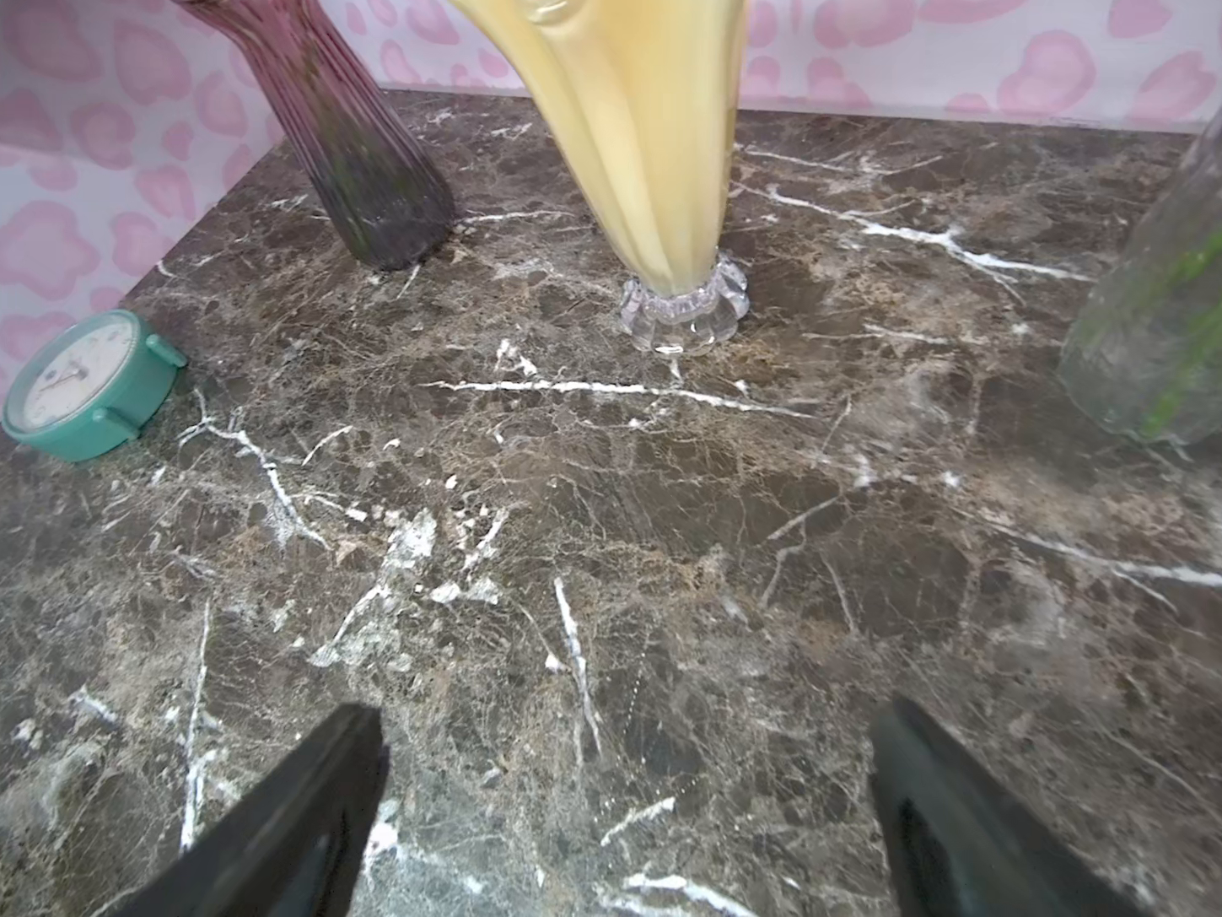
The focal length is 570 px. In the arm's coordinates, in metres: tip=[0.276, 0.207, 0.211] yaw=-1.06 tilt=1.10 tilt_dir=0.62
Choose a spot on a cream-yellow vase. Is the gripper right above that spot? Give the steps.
Cream-yellow vase: pixel (608, 1)
Spot straight below the gripper: (719, 811)
Gap right in the image ≈ 0.001 m
Gap up in the image ≈ 0.211 m
Image right, in the arm's axes = (cos(yaw), sin(yaw)) = (cos(-1.06), sin(-1.06)) = (0.489, -0.872)
Image up, in the arm's axes = (-sin(yaw), cos(yaw)) = (0.872, 0.489)
Move = gap right · image right + gap up · image up = 0.001 · (0.489, -0.872) + 0.211 · (0.872, 0.489) = (0.184, 0.102) m
Goal = tip + move = (0.276, 0.207) + (0.184, 0.102) = (0.460, 0.309) m
Length of the move = √(0.184² + 0.102²) = 0.210 m
Lined up (within 0.02 m)? 0.210 ≥ 0.02, so no
